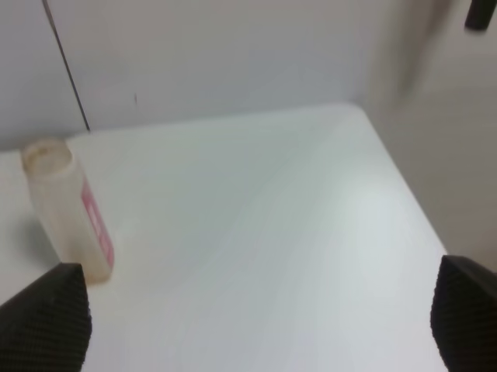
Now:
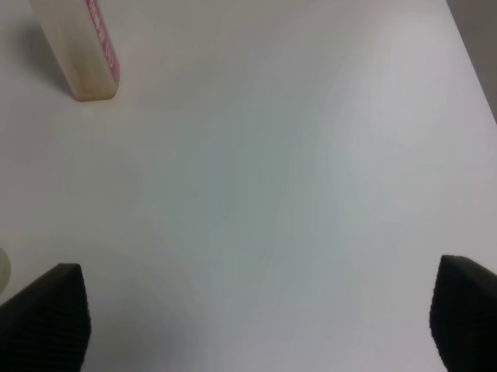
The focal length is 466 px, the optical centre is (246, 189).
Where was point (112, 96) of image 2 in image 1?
[107, 279]
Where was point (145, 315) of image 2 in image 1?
out of view
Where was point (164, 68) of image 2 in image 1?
[153, 248]
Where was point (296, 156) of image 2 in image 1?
[280, 324]
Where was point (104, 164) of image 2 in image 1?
[98, 349]
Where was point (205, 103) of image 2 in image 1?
[192, 278]
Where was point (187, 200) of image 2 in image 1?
out of view
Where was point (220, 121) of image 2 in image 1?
[207, 294]
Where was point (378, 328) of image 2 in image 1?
out of view
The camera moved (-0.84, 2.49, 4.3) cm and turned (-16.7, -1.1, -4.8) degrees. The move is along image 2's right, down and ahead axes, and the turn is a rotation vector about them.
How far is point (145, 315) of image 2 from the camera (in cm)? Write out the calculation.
Match in image 1: out of view, so can't triangulate
Depth ≈ 32.5 cm
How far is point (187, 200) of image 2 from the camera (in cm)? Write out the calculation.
Match in image 1: out of view, so can't triangulate
Depth ≈ 37.2 cm
